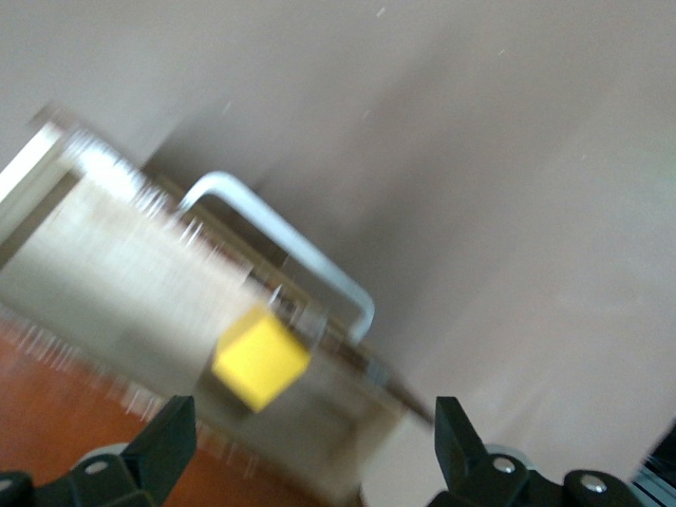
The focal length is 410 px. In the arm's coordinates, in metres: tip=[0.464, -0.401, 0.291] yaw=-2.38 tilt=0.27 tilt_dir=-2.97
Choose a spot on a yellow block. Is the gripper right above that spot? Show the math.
Yellow block: pixel (259, 358)
Where the gripper would land: (287, 311)
Offset right in the picture ≈ -0.020 m
Offset up in the picture ≈ -0.039 m
Picture right, in the arm's axes = (cos(yaw), sin(yaw)) = (cos(-2.38), sin(-2.38)) = (-0.724, -0.690)
Picture up, in the arm's axes = (-sin(yaw), cos(yaw)) = (0.690, -0.724)
Move = offset right × picture right + offset up × picture up = -0.020 × (-0.724, -0.690) + (-0.039) × (0.690, -0.724) = (-0.012, 0.042) m
Goal = tip + move = (0.464, -0.401) + (-0.012, 0.042) = (0.452, -0.359) m
Distance to move = √((-0.012)² + 0.042²) = 0.044 m
Lined up (within 0.02 m)? 0.044 ≥ 0.02, so no
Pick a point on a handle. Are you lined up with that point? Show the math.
Handle: pixel (222, 185)
Where the gripper would land: (287, 311)
Offset right in the picture ≈ -0.037 m
Offset up in the picture ≈ 0.083 m
Picture right, in the arm's axes = (cos(yaw), sin(yaw)) = (cos(-2.38), sin(-2.38)) = (-0.724, -0.690)
Picture up, in the arm's axes = (-sin(yaw), cos(yaw)) = (0.690, -0.724)
Move = offset right × picture right + offset up × picture up = -0.037 × (-0.724, -0.690) + 0.083 × (0.690, -0.724) = (0.084, -0.035) m
Goal = tip + move = (0.464, -0.401) + (0.084, -0.035) = (0.548, -0.436) m
Distance to move = √(0.084² + (-0.035)²) = 0.091 m
Lined up (within 0.02 m)? 0.091 ≥ 0.02, so no
